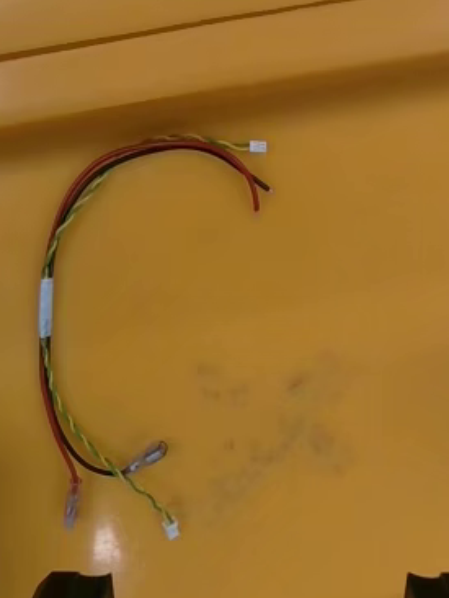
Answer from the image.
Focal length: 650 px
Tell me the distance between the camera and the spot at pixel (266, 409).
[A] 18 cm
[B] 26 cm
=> [B] 26 cm
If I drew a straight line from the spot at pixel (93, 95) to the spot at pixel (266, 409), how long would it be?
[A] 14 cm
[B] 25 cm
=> [A] 14 cm
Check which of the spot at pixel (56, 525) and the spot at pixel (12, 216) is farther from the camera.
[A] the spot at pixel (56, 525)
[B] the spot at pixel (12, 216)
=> [A] the spot at pixel (56, 525)
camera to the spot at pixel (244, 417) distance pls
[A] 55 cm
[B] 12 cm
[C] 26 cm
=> [C] 26 cm
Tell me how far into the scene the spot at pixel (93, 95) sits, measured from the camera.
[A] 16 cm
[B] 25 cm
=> [A] 16 cm
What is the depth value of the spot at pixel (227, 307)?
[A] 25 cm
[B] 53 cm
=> [A] 25 cm
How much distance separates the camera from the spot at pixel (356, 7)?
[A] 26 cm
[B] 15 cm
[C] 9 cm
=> [B] 15 cm
